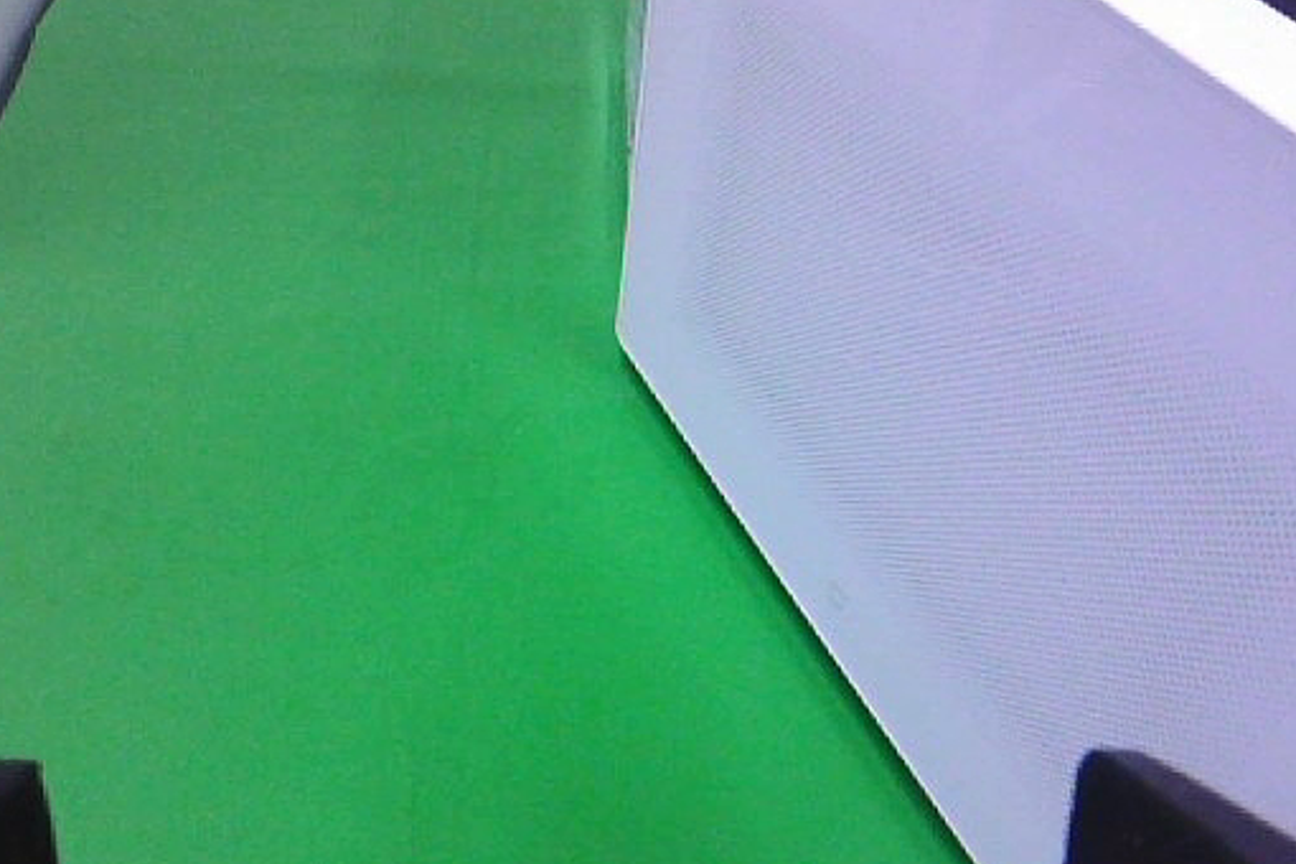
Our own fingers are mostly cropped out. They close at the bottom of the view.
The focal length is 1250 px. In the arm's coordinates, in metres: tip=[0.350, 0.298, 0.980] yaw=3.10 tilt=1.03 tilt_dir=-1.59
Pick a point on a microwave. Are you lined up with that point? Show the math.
Microwave: pixel (982, 400)
Where the gripper would land if lowered straight down: below the image
Gap right in the image ≈ 0.102 m
Gap up in the image ≈ 0.171 m
Image right, in the arm's axes = (cos(yaw), sin(yaw)) = (cos(3.10), sin(3.10)) = (-0.999, 0.042)
Image up, in the arm's axes = (-sin(yaw), cos(yaw)) = (-0.042, -0.999)
Move = gap right × image right + gap up × image up = 0.102 × (-0.999, 0.042) + 0.171 × (-0.042, -0.999) = (-0.109, -0.167) m
Target = tip + move = (0.350, 0.298) + (-0.109, -0.167) = (0.241, 0.131) m
Distance to move = √((-0.109)² + (-0.167)²) = 0.199 m
Lined up (within 0.02 m)? 0.199 ≥ 0.02, so no
